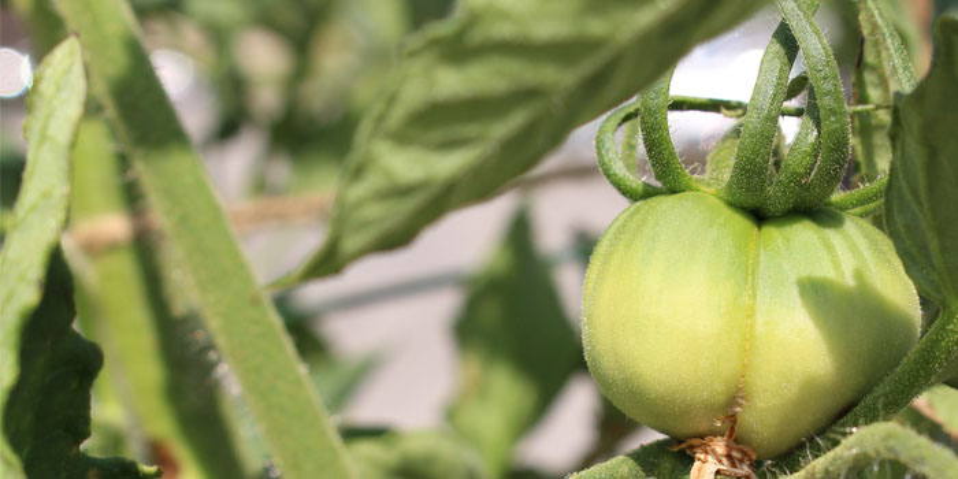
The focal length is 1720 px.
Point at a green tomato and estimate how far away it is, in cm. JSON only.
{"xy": [743, 319], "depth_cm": 28.1}
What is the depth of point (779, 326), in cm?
28.1
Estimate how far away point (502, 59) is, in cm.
24.1
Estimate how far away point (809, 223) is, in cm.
29.0
